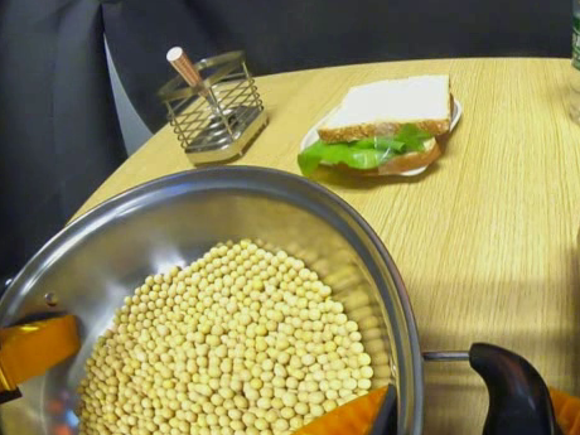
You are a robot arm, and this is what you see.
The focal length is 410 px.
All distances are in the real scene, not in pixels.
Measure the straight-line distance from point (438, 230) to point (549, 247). Estimated: 7.5 cm.
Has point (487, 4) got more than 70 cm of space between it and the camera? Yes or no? No
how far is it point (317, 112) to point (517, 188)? Close to 26.3 cm.
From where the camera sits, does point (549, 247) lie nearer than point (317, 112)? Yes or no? Yes
